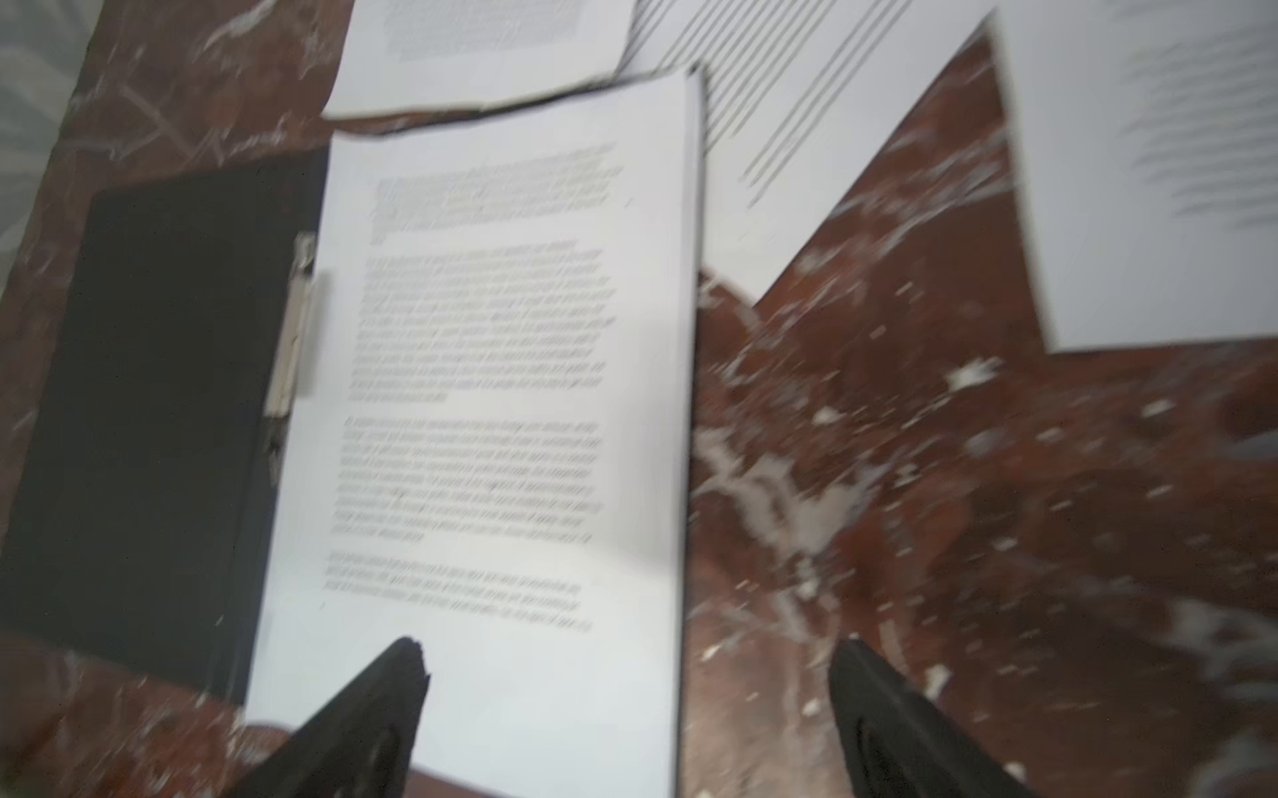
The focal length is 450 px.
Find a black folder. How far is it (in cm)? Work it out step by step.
Position in the image: (144, 508)
Opposite edges: (116, 662), (195, 175)
Size in the image = sqrt((195 - 116)^2 + (662 - 175)^2) = 493 px
Actual size: about 30.5 cm
Distance = focal length * actual size / size in the image = 450 * 30.5 / 493 = 27.8 cm
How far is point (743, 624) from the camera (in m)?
0.172
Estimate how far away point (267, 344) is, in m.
0.274
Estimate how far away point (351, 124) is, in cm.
28.6
